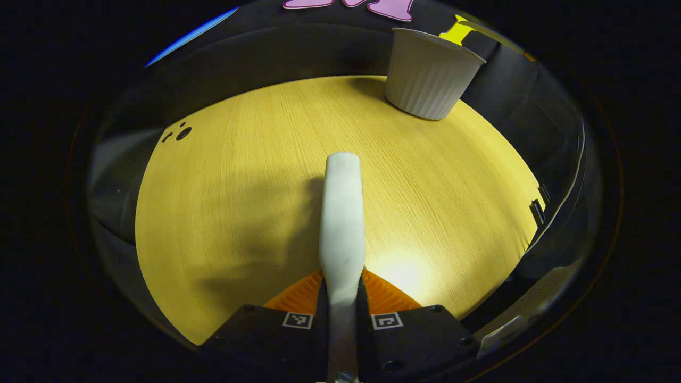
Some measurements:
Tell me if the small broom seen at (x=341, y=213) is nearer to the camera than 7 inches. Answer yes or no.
yes
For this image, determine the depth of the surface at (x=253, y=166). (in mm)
219 millimetres
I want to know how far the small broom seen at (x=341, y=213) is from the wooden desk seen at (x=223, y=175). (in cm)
19.9 centimetres
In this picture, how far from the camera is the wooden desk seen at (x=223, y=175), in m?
0.208 metres
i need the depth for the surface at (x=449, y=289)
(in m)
0.159 metres
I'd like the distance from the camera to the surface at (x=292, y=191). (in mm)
207 millimetres
